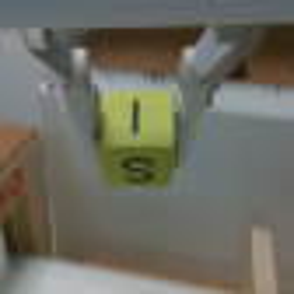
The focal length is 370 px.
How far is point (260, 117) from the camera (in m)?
0.325
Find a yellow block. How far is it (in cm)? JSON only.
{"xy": [138, 138], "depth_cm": 18.3}
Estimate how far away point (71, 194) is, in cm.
40.5
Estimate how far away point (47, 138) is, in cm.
36.9
